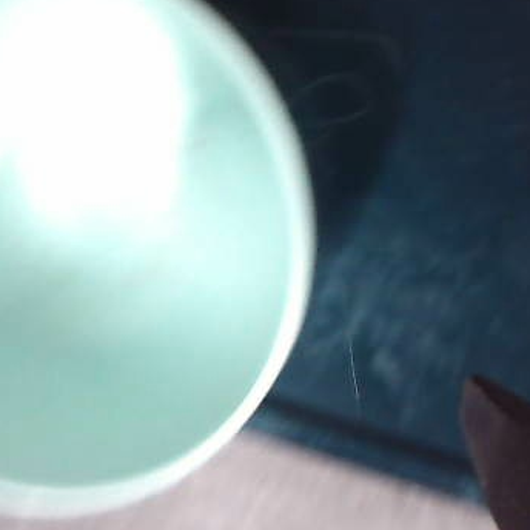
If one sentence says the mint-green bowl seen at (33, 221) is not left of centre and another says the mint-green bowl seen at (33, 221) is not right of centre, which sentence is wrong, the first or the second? the first
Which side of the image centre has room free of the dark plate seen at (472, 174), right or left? left
